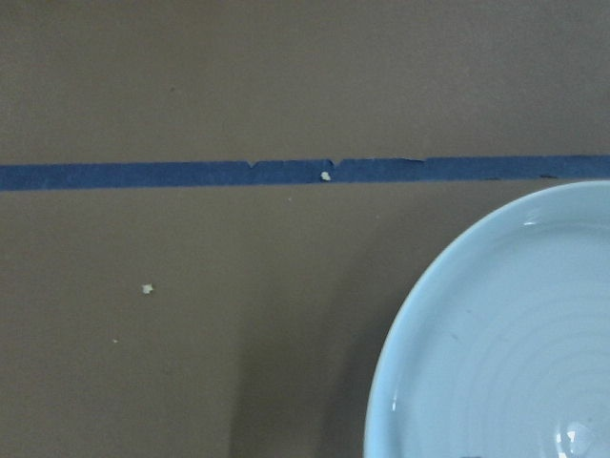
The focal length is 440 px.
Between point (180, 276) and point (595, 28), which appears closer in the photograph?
point (180, 276)

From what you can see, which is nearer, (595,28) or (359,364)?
(359,364)

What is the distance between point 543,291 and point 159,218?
145 mm

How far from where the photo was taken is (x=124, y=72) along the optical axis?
0.17 m

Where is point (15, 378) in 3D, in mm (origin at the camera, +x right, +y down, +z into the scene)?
(-100, 51, 152)

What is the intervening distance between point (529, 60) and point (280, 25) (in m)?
0.10

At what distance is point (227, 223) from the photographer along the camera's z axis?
166 mm

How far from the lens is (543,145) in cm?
18.1

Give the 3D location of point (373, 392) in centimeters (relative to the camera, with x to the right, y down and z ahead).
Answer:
(2.3, 5.5, 15.0)

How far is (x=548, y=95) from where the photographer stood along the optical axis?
18.5cm

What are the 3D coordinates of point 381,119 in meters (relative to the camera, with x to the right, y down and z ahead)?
(0.030, -0.045, 0.177)

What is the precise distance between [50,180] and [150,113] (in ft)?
0.14

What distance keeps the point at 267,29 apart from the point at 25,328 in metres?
0.14

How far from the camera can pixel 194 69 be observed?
0.17m

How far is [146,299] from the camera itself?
159 mm

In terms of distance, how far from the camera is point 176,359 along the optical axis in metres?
0.16

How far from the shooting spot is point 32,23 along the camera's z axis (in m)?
0.17

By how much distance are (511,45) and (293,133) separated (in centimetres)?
10.1

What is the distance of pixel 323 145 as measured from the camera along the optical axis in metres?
0.17

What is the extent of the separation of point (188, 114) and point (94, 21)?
0.172 feet

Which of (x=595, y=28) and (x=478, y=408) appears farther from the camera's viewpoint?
(x=595, y=28)
